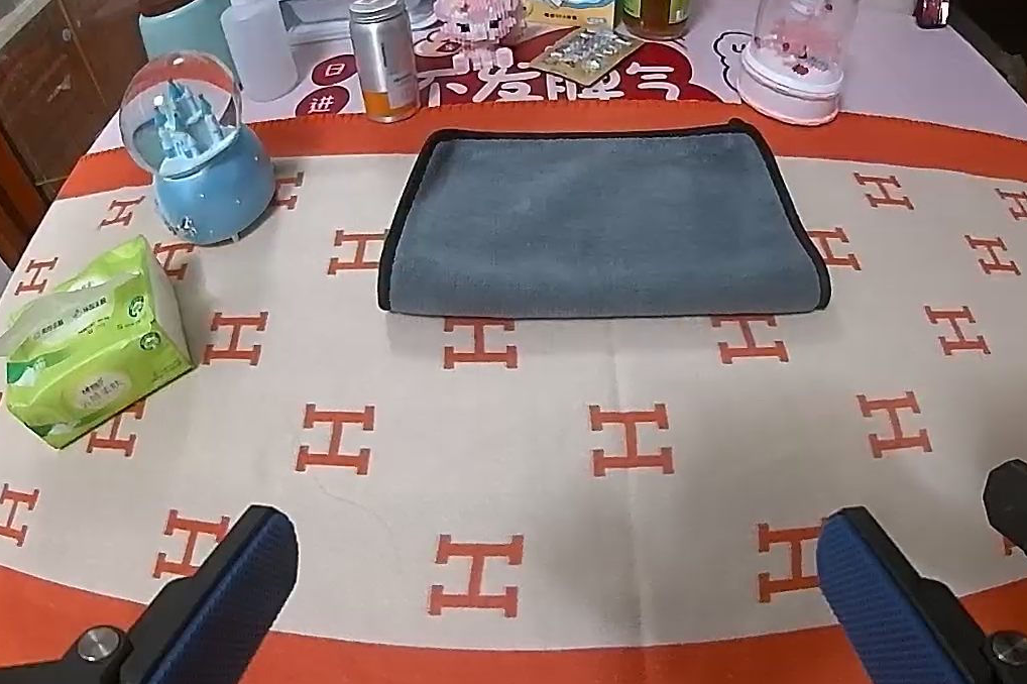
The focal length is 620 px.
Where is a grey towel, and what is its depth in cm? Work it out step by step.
Position in the image: (647, 224)
Edges: (391, 228), (796, 216)
Apparent span = √((796 − 391)² + (228 − 216)²) = 405 px
Physical span ≈ 29.1 cm
Depth = focal length × physical span / apparent span = 620 × 29.1 / 405 = 44.5 cm
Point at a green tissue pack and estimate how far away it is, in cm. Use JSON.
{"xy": [98, 342], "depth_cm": 31.8}
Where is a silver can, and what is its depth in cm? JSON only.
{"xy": [378, 19], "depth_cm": 44.9}
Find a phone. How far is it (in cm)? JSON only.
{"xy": [933, 5], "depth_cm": 66.9}
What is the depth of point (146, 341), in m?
0.330
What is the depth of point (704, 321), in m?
0.395
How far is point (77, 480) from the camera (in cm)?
32.5
